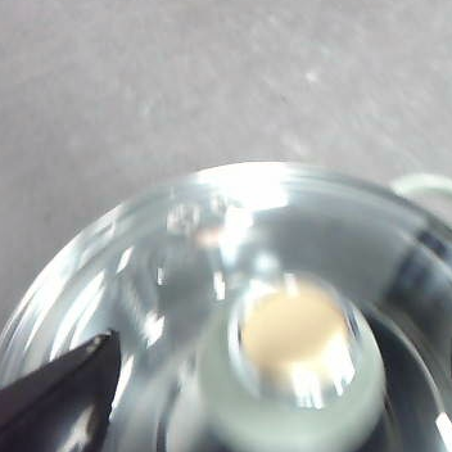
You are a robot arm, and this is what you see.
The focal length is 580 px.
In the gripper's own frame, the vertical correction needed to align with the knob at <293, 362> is 0.040 m down.
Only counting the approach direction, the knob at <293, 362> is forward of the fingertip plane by 0.054 m.
